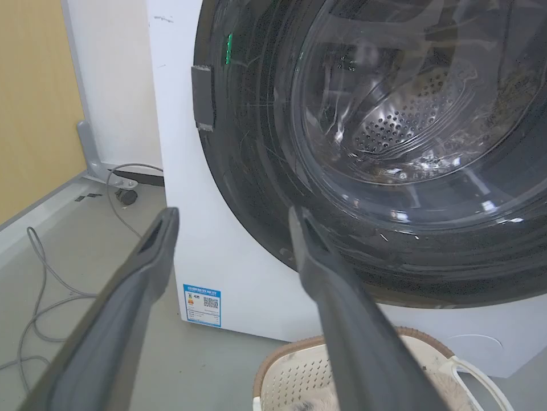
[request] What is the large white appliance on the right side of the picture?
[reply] A washing machine
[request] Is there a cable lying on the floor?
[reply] Yes, a grey cable is lying on the floor.
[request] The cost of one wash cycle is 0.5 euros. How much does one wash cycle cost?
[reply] 0.5 euros
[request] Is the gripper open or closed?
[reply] Open
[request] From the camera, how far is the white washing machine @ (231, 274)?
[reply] 452 millimetres
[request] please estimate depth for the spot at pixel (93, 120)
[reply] 905 millimetres
